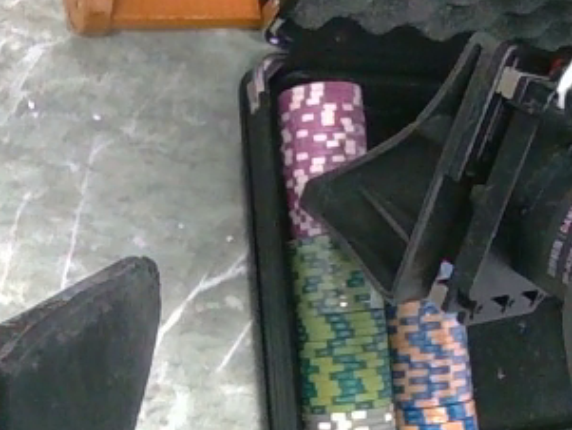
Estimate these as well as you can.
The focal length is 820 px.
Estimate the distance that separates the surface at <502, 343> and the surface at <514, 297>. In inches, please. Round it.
6 inches.

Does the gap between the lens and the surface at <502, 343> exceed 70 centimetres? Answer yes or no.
No.

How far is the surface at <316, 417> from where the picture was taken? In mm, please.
346 millimetres.

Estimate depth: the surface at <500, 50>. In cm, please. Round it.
26 centimetres.

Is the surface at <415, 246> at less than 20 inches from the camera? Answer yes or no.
Yes.

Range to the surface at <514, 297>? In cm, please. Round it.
29 centimetres.

